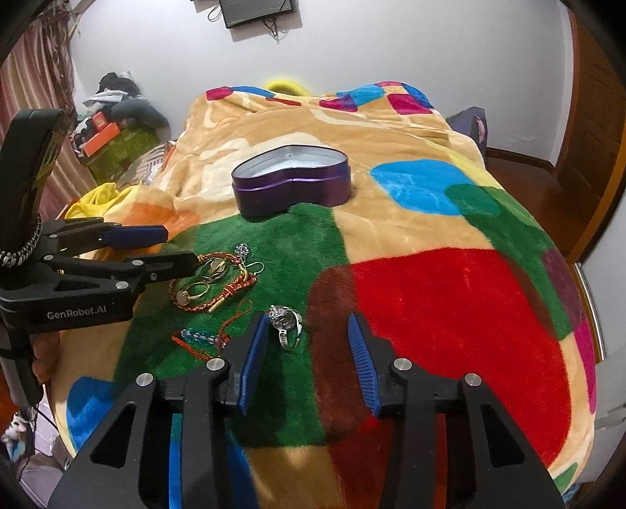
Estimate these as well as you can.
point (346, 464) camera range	7.2 centimetres
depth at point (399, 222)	15.9 centimetres
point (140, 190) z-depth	23.5 centimetres
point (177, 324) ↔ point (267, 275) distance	6.5 centimetres
